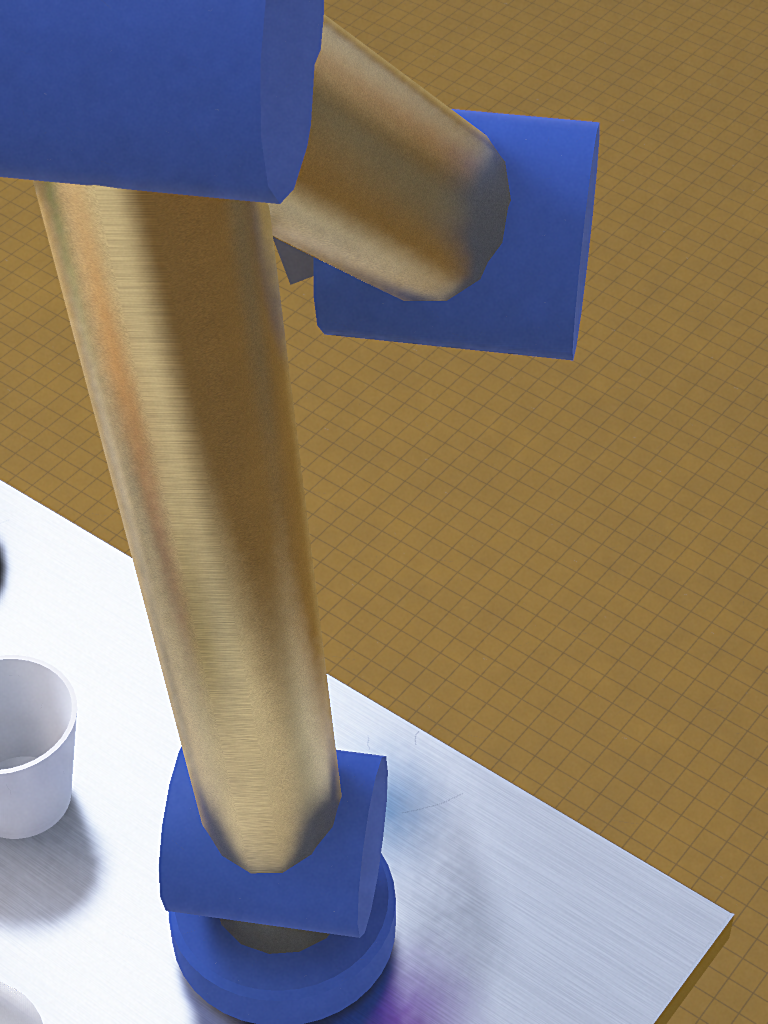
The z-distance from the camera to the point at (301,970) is 111.3 cm.
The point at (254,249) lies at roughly 67.1 cm from the camera.
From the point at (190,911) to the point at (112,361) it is 47.1 cm.
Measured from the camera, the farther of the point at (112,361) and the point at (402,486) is the point at (402,486).
